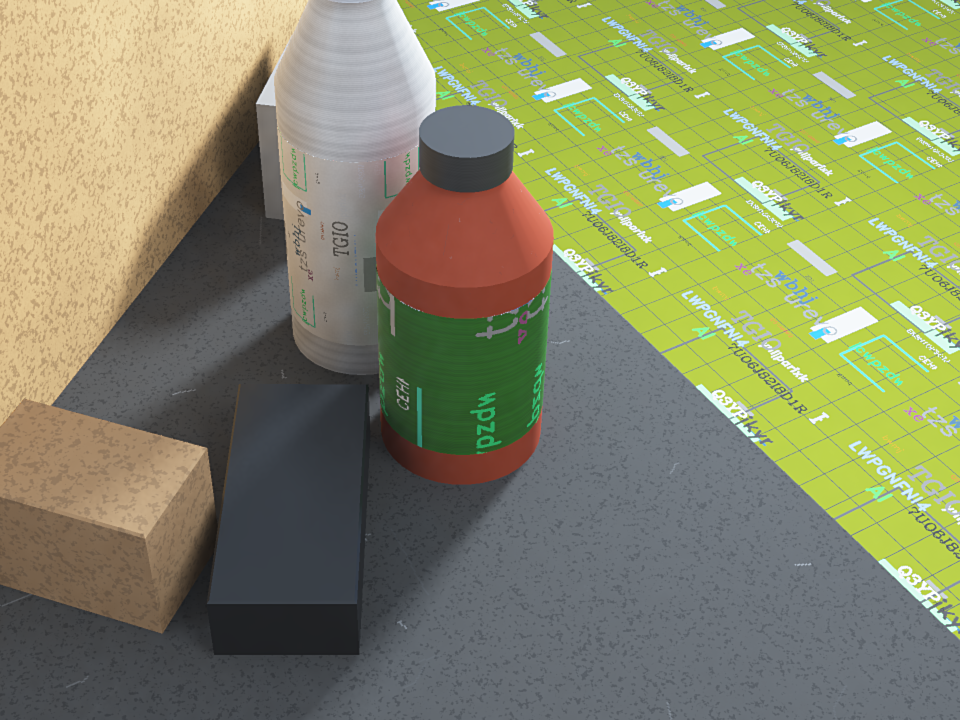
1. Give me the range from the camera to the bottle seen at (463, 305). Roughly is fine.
49 centimeters
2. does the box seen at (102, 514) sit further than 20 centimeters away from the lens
yes
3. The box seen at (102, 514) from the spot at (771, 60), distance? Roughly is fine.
170 centimeters
